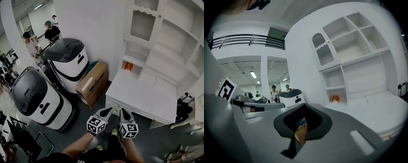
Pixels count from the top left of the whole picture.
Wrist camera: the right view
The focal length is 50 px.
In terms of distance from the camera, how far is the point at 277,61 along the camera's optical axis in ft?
6.77

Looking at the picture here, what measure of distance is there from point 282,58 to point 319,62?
5.377 ft

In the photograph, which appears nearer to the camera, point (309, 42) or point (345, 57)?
point (345, 57)

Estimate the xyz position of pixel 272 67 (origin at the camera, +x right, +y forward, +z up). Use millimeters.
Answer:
(-1879, 2374, 757)

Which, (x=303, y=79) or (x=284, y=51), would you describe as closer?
(x=303, y=79)

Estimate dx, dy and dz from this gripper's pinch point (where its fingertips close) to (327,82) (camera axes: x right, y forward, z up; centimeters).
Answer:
(31.9, 57.9, 2.4)

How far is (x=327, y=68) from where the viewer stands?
54.7cm

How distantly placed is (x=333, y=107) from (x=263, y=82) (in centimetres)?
167.4

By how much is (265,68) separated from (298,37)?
1.36 metres

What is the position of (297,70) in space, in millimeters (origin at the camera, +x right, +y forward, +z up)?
(-221, 1307, 281)

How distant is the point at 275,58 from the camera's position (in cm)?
150.0

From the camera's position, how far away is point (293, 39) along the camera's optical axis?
135.0 centimetres

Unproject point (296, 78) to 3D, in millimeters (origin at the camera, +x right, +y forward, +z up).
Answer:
(-269, 1383, 64)

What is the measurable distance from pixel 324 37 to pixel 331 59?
329 mm

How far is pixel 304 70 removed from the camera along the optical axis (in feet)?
3.74

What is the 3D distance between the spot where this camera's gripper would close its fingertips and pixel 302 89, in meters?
1.15

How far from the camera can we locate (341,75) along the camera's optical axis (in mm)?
623

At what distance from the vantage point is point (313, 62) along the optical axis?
938mm

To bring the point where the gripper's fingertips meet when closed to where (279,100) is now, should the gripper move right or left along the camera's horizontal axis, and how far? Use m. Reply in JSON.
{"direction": "left", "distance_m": 0.526}

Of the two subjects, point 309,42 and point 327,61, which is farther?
point 309,42

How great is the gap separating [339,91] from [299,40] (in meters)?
1.55

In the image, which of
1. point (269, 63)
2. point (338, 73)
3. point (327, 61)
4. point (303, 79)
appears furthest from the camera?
point (269, 63)

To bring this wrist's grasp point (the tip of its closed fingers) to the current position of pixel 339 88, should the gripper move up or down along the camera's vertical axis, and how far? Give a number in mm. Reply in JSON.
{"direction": "down", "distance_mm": 75}

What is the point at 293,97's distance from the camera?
0.87 m

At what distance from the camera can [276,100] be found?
0.99 m

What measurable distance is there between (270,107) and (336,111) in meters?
0.13

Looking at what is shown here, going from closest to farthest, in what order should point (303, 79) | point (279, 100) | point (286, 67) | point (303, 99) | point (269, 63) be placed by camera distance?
point (279, 100), point (303, 99), point (303, 79), point (269, 63), point (286, 67)
